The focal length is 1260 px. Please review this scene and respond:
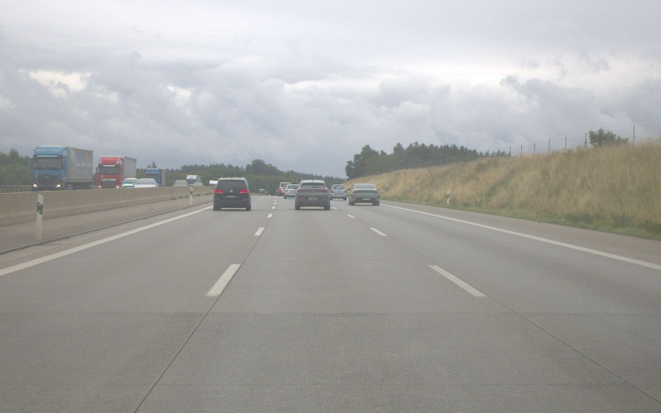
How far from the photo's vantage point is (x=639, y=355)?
36.2 ft

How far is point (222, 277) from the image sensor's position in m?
19.1

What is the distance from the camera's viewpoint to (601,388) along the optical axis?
9.36 metres

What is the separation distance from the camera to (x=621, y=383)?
950 cm

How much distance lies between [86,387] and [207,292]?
747 cm

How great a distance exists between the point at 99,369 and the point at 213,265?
11914 millimetres

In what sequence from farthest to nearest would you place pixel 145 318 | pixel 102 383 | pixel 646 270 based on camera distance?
1. pixel 646 270
2. pixel 145 318
3. pixel 102 383

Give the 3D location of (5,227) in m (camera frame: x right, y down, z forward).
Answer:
(-8.48, 0.54, 32.83)

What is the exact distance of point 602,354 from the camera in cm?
1118

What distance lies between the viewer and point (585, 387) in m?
9.36

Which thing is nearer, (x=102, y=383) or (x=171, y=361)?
(x=102, y=383)

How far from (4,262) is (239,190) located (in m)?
39.2

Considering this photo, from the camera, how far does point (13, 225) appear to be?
34157 mm

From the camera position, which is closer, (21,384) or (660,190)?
(21,384)

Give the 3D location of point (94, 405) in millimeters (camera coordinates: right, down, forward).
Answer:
(-1596, 1338, 8529)

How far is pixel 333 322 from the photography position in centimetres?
1340

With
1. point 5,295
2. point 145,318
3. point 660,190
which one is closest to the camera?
point 145,318

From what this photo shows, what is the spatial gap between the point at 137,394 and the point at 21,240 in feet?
67.0

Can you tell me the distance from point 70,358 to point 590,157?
62.3 m

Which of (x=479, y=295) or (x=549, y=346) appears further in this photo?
(x=479, y=295)

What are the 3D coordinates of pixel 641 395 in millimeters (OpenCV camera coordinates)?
(2198, 1327, 8906)

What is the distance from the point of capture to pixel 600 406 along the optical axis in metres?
8.55

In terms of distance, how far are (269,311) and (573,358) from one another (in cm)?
453
